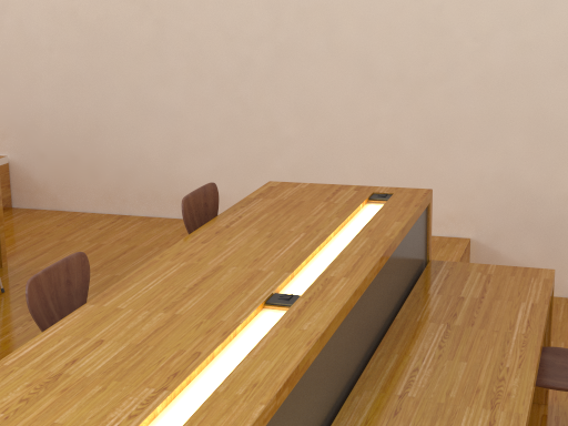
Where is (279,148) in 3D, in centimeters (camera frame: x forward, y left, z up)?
(614, 3, 40)

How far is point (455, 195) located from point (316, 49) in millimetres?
1186

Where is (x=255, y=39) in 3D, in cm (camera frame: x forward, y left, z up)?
(601, 17, 106)

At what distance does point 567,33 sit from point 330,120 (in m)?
1.40

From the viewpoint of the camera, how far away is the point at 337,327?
292 cm

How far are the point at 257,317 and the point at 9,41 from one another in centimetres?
428

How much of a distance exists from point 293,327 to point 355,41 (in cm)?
335

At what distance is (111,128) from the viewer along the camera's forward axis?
6.45 metres

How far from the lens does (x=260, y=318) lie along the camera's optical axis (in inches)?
115

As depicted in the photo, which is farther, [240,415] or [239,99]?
[239,99]

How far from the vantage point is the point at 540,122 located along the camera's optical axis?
5648 mm

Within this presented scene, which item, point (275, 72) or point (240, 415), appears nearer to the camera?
point (240, 415)

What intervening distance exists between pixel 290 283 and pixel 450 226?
112 inches

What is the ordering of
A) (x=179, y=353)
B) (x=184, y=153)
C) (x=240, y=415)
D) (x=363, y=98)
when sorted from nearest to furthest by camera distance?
(x=240, y=415), (x=179, y=353), (x=363, y=98), (x=184, y=153)

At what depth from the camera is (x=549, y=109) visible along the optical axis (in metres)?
5.62

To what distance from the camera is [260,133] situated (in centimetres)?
615

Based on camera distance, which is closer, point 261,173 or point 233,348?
point 233,348

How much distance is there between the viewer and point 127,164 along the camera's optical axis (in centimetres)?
648

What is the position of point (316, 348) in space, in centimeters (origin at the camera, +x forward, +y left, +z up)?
(271, -9, -37)

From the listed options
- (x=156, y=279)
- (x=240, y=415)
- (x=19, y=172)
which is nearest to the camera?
(x=240, y=415)

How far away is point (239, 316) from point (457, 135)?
321 centimetres

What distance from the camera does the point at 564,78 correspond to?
5556 mm

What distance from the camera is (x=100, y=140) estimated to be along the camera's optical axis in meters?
6.50
